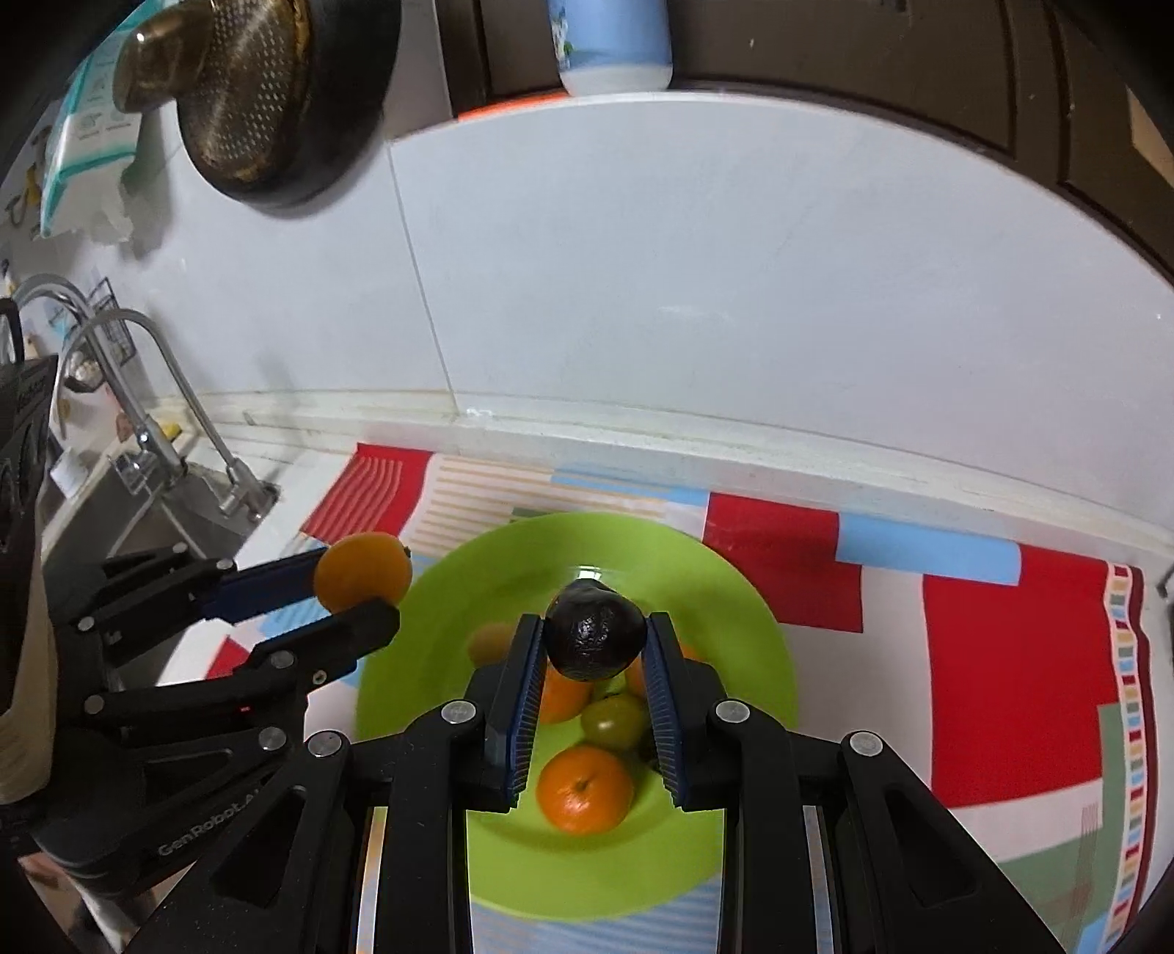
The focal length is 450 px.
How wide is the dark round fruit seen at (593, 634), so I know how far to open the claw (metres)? 0.024 metres
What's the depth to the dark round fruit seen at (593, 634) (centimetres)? 10.2 centimetres
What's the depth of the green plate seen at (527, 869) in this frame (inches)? 5.7 inches
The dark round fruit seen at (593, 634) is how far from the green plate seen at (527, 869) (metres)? 0.135 metres
